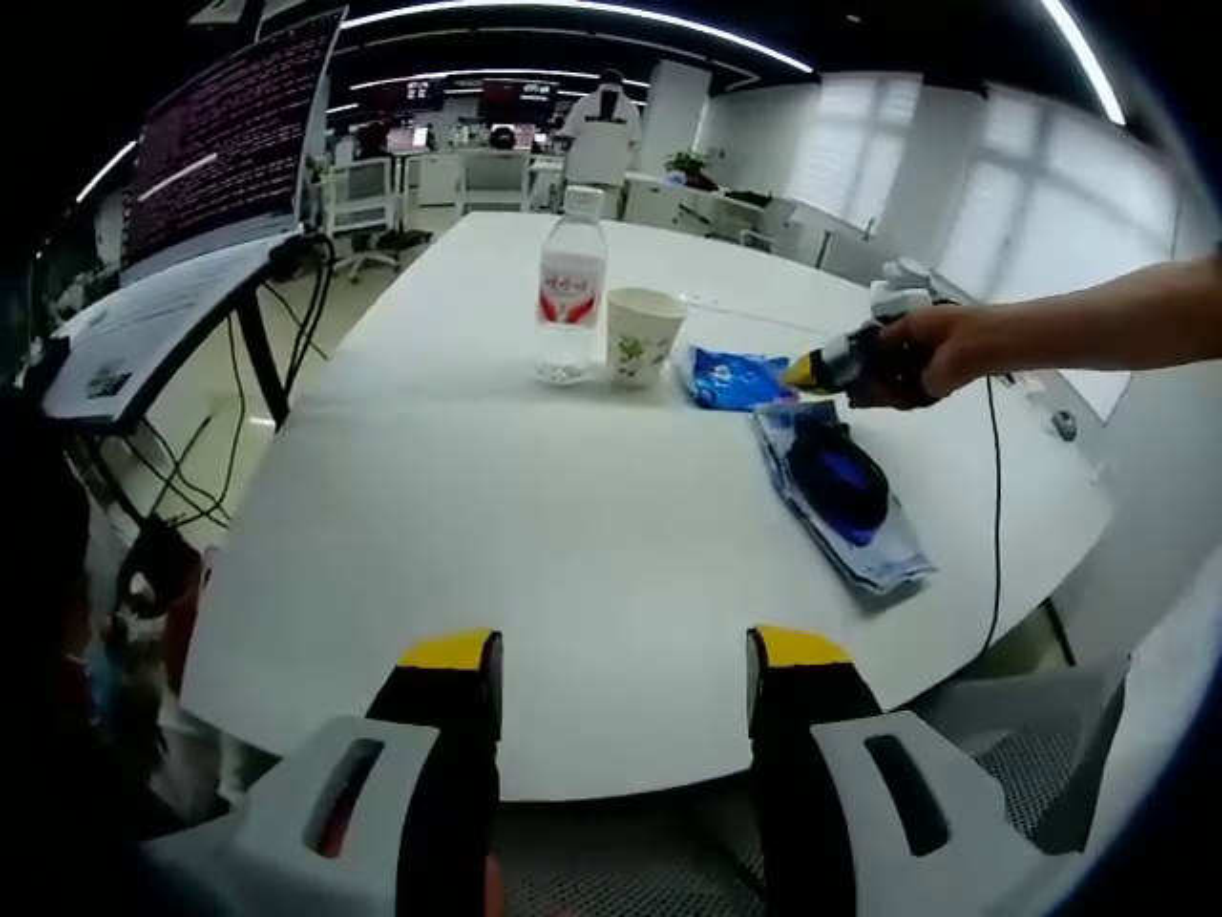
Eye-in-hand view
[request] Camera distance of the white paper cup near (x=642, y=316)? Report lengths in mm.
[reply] about 328 mm
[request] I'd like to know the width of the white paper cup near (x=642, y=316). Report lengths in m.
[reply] about 0.060 m
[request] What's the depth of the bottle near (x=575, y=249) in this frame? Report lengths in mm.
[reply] about 286 mm
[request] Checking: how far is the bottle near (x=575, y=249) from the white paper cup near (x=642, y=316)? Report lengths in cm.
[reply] about 8.1 cm
